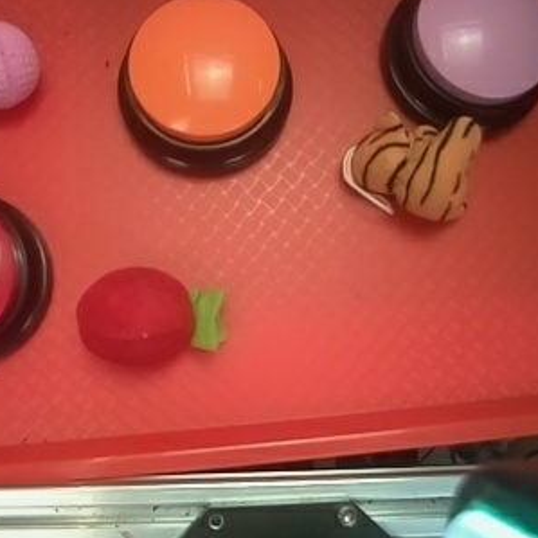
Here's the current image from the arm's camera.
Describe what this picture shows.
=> A red textured surface holds several round buttons with black bases, a striped plush toy, a red plush fruit with a green top, and part of a pink ball.
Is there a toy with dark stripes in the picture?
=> Yes, there is.
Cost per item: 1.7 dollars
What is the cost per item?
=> 1.7 dollars
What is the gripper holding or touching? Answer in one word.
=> Nothing
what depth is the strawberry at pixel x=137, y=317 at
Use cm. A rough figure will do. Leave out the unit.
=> 26
